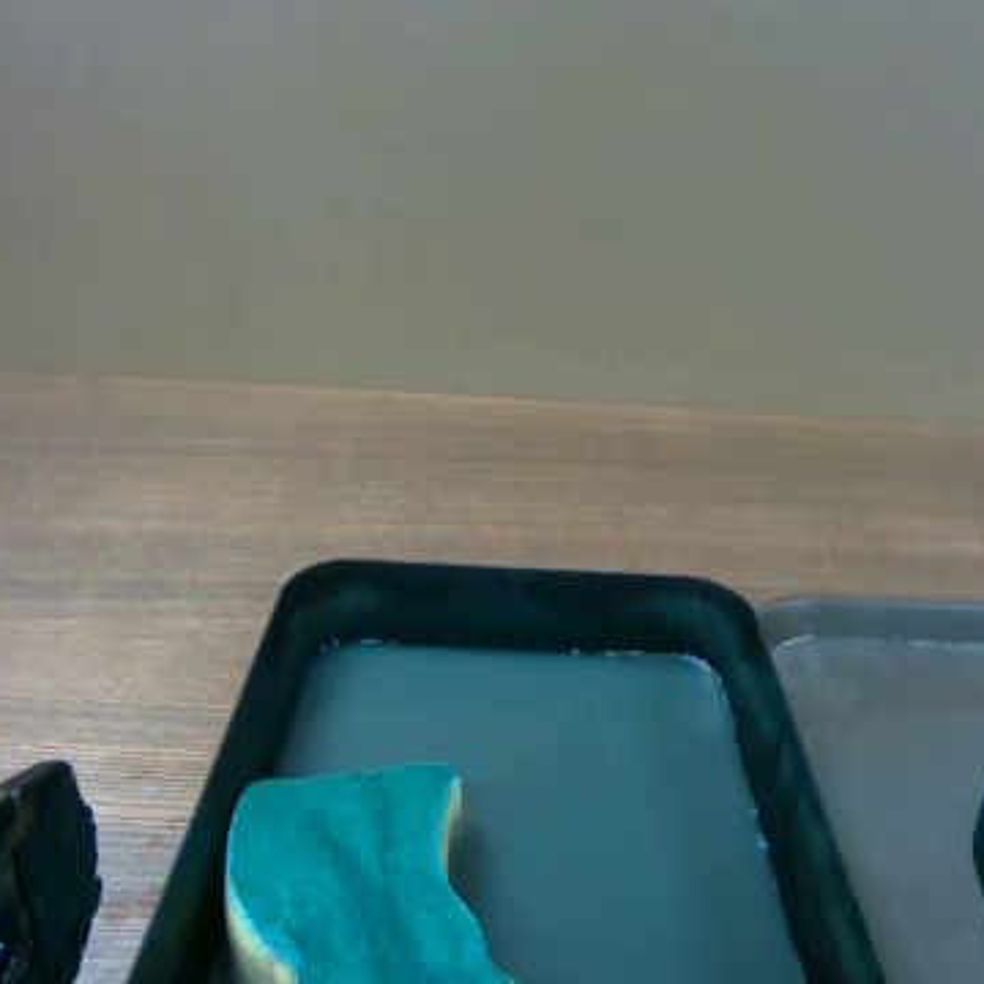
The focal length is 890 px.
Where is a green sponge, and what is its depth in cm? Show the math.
Pixel: (345, 906)
Opposite edges: (228, 898), (445, 874)
Span in pixels = √((445 − 228)² + (898 − 874)²) = 218 px
Actual span ≈ 5.9 cm
Distance = focal length × actual span ÷ span in pixels = 890 × 5.9 ÷ 218 = 24.1 cm
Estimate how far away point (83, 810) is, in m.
0.096
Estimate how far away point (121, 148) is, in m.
0.543
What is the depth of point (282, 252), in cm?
57.6
